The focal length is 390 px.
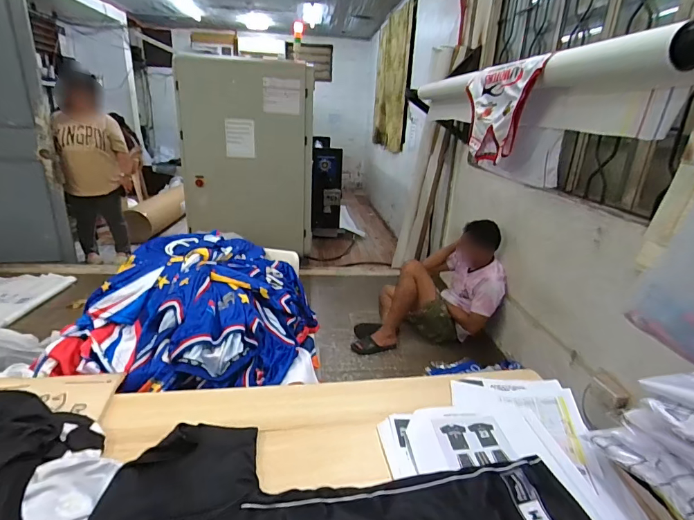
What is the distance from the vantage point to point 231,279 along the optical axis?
2.998 ft

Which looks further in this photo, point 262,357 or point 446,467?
point 262,357

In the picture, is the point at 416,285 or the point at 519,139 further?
the point at 416,285

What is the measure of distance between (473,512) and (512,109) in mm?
1204

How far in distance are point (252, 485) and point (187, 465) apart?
0.320 ft

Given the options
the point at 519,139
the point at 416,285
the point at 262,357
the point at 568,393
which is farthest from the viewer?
the point at 416,285

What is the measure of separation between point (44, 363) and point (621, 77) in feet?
4.75

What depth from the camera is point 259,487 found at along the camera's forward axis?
544 millimetres

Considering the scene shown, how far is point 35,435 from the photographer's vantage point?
53.7 cm

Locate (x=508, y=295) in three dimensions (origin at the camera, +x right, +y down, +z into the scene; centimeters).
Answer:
(85.3, 18.9, 206.4)

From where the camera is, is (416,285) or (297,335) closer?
(297,335)

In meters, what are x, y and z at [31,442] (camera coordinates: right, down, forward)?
(-0.426, 0.247, 0.528)

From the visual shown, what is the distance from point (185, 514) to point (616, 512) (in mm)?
585

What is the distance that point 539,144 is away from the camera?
129.2cm

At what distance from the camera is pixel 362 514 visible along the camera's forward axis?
52.2cm

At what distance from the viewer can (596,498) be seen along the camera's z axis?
560mm

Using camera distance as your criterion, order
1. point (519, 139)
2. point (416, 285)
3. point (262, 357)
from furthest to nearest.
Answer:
point (416, 285), point (519, 139), point (262, 357)

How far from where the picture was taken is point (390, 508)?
52.6cm

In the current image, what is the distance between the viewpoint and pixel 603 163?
1585 millimetres

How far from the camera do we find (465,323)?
2199 mm

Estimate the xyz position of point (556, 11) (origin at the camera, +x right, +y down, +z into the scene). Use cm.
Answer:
(103.8, -123.1, 194.0)

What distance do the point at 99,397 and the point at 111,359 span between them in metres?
0.20

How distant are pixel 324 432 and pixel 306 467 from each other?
69 mm
